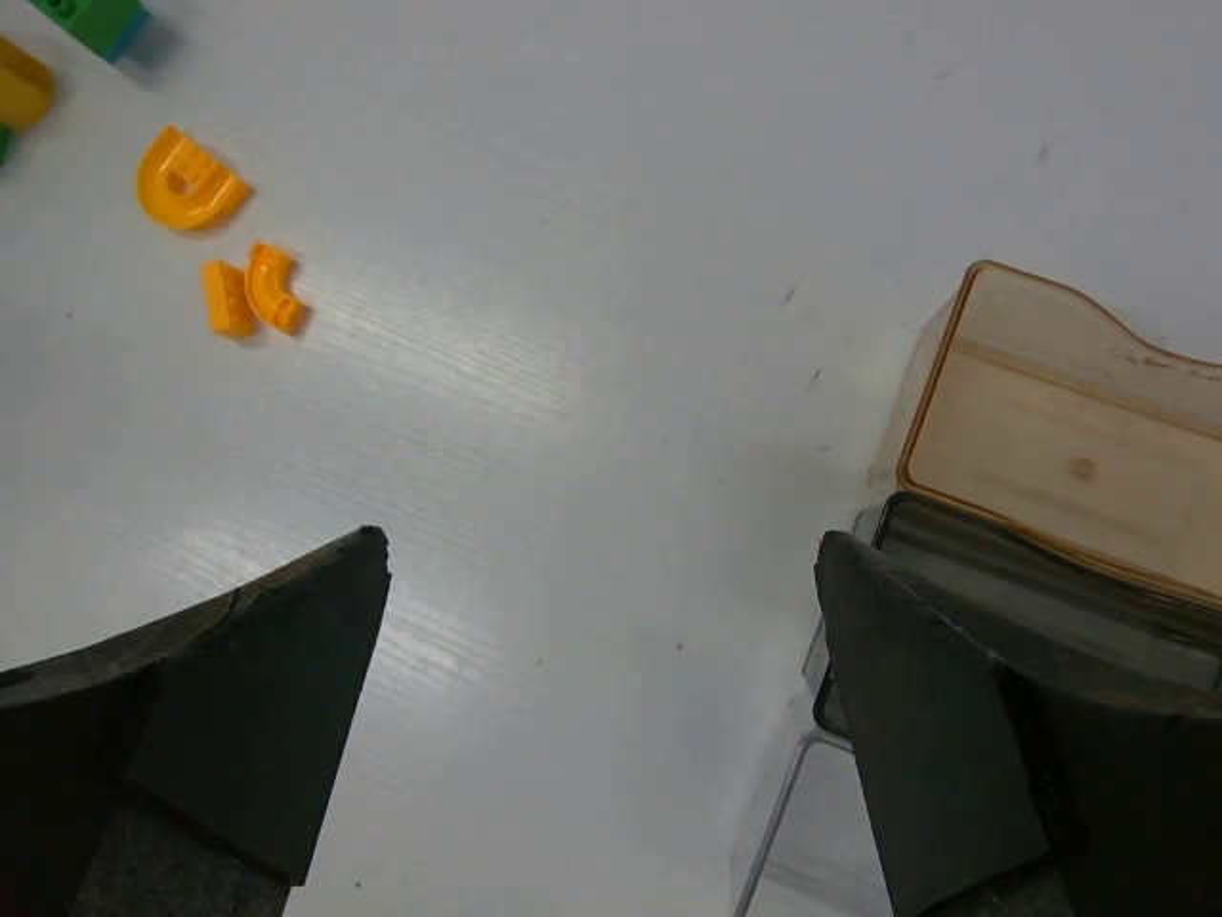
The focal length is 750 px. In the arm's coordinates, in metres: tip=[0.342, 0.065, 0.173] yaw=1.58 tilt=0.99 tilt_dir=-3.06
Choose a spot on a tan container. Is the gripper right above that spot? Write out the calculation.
Tan container: pixel (1041, 419)
Where the gripper would land: (663, 544)
Gap right in the image ~ 0.152 m
Gap up in the image ~ 0.050 m
Image right, in the arm's axes = (cos(yaw), sin(yaw)) = (cos(1.58), sin(1.58)) = (-0.009, 1.000)
Image up, in the arm's axes = (-sin(yaw), cos(yaw)) = (-1.000, -0.009)
Move = gap right * image right + gap up * image up = 0.152 * (-0.009, 1.000) + 0.050 * (-1.000, -0.009) = (-0.051, 0.152) m
Target = tip + move = (0.342, 0.065) + (-0.051, 0.152) = (0.291, 0.217) m
Length of the move = sqrt((-0.051)**2 + 0.152**2) = 0.160 m
Lined up (within 0.02 m)? 0.160 >= 0.02, so no
